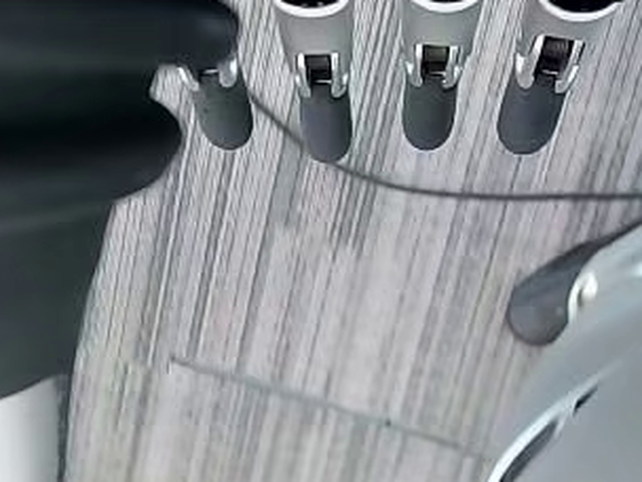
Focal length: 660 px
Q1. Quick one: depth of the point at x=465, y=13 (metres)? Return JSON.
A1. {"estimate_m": 0.154}

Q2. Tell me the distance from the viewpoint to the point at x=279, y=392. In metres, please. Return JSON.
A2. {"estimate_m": 0.663}

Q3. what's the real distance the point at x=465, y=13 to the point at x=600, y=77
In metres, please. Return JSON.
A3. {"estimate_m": 0.488}

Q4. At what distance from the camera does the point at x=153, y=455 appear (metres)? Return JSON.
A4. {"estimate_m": 0.697}

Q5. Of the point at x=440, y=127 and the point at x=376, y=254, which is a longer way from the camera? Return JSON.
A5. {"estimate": "point at x=376, y=254"}

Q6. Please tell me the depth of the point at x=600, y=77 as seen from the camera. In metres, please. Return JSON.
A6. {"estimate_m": 0.589}

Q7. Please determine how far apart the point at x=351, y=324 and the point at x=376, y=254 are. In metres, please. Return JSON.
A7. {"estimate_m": 0.072}

